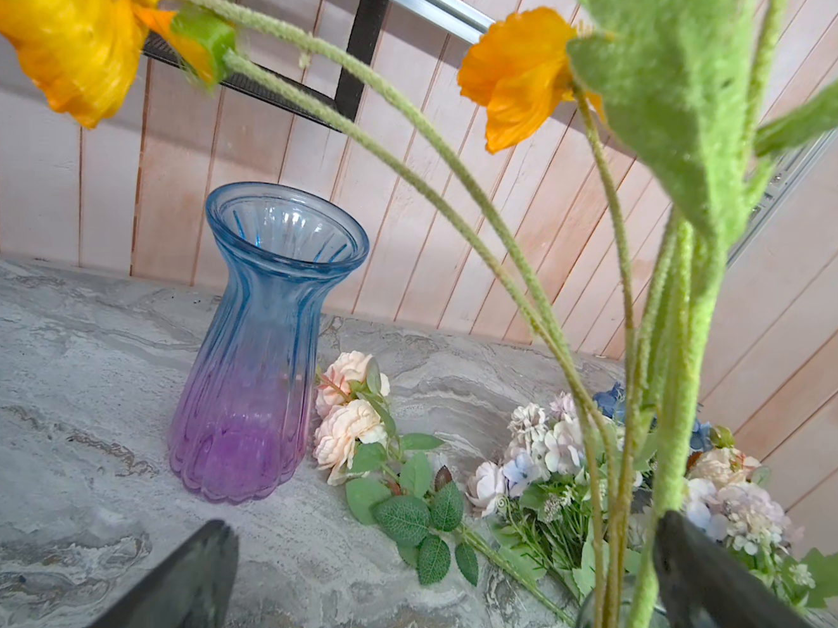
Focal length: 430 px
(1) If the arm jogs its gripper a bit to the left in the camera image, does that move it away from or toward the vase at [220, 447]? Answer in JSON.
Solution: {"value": "toward"}
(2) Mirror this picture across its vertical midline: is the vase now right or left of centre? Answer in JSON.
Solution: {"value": "right"}
